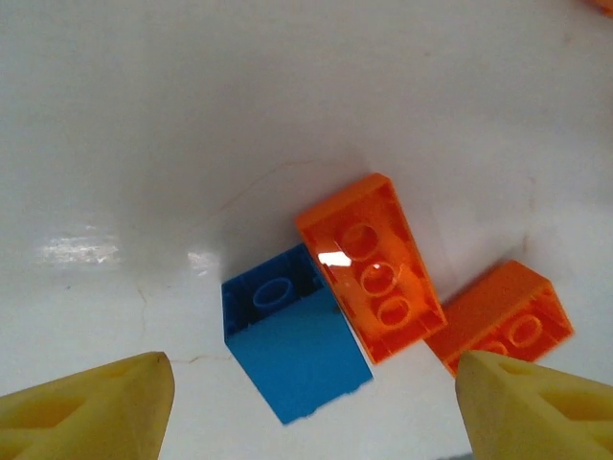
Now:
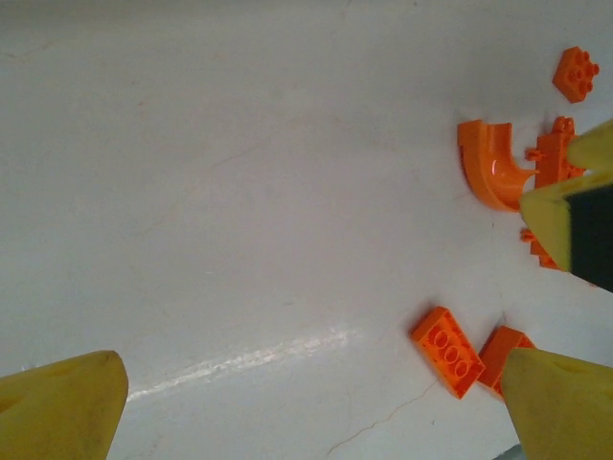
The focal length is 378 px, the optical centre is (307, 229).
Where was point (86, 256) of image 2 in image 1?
out of view
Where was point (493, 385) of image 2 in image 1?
[449, 360]
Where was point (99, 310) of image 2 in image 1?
out of view
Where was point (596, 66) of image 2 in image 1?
out of view
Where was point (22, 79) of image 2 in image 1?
out of view
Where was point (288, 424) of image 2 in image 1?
out of view
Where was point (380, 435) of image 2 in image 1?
[208, 379]
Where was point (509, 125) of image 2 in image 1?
out of view
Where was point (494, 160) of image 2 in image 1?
out of view
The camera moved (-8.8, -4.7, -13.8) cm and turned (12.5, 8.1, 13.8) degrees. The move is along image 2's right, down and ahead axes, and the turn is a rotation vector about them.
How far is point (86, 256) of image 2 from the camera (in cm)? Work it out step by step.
In image 1: out of view, so can't triangulate
Depth by eye ≈ 17.5 cm
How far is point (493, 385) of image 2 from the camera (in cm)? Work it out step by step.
In image 1: (449, 360)
Lens distortion: small
Without the rotation = (449, 360) rotated by (-12.5, -8.1, -13.8) degrees = (439, 416)
Parallax in x = 439 - 493 = -54 px
Pixels from centre = 439 - 307 = 132 px
Depth = (focal length · move right - pixels from centre · move ahead) / parallax = (378 · (-8.8) - 132 · (-13.8)) / (-54) = (-3326.4 - (-1821.6)) / (-54) = -1504.8 / (-54) = 27.9 cm
